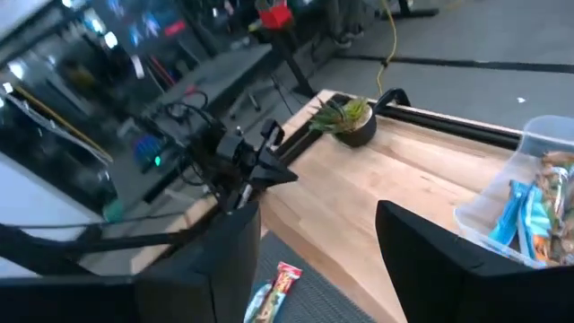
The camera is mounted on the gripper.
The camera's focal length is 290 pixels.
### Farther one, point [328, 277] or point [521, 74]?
point [521, 74]

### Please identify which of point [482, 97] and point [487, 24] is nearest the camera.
point [482, 97]

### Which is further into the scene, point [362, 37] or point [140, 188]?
point [362, 37]

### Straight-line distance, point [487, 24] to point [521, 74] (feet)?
2.5

